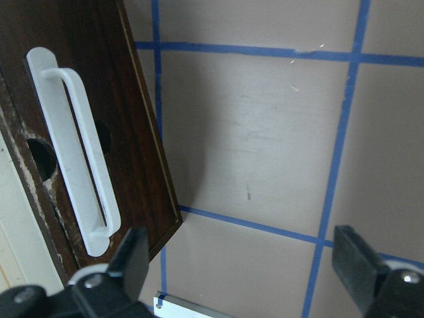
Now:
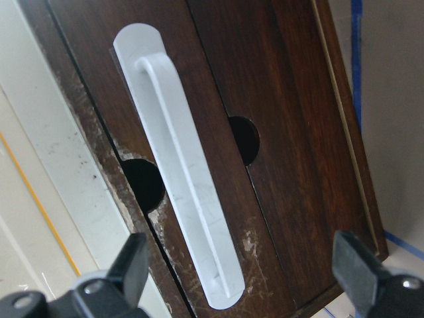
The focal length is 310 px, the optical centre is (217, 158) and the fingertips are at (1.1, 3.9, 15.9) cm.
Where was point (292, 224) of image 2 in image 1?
[132, 197]
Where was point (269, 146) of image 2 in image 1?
[116, 143]
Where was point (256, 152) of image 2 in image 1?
[109, 147]
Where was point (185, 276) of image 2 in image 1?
[70, 231]
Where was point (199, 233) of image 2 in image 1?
[82, 197]
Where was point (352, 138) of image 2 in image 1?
[158, 145]
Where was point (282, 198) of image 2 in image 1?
[126, 179]
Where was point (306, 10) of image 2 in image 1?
[130, 65]
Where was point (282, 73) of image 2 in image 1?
[121, 99]
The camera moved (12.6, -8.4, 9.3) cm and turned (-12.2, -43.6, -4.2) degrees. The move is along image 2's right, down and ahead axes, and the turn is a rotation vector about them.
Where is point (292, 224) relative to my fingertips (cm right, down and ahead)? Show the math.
Same point in image 1: (132, 197)
Lens distortion: small
With the camera's turn undone = (132, 197) rotated by (12.2, 43.6, 4.2) degrees = (384, 131)
Shift in y = 131 - 224 = -93 px
Pixels from centre = 131 - 158 = -27 px
Depth = (focal length × move down - pixels from centre × move ahead) / shift = (310 × (-8.4) - (-27) × 9.3) / (-93) = (-2604 - (-251.1)) / (-93) = -2352.9 / (-93) = 25.3 cm
Right of the camera = (x - centre x) × depth / focal length = (292 - 217) × 25.3 / 310 = 6.1 cm
Down from the camera = (y - centre y) × depth / focal length = (224 - 158) × 25.3 / 310 = 5.4 cm
Offset = (right, down, depth) - fingertips = (6.1, 5.4, 25.3) - (1.1, 3.9, 15.9) = (5.0, 1.5, 9.4) cm
Between the fingers? no
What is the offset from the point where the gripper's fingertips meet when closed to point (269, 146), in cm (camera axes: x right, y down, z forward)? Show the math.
Same point in image 1: (116, 143)
Lens distortion: small
With the camera's turn undone = (116, 143) rotated by (12.2, 43.6, 4.2) degrees = (371, 70)
Shift in x = 371 - 269 = 102 px
Pixels from centre = 371 - 217 = 154 px
Depth = (focal length × move right - pixels from centre × move ahead) / shift = (310 × 12.6 - 154 × 9.3) / 102 = (3906 - 1432.2) / 102 = 2473.8 / 102 = 24.3 cm
Right of the camera = (x - centre x) × depth / focal length = (269 - 217) × 24.3 / 310 = 4.1 cm
Down from the camera = (y - centre y) × depth / focal length = (146 - 158) × 24.3 / 310 = -0.9 cm
Offset = (right, down, depth) - fingertips = (4.1, -0.9, 24.3) - (1.1, 3.9, 15.9) = (3.0, -4.8, 8.4) cm
Between the fingers? no
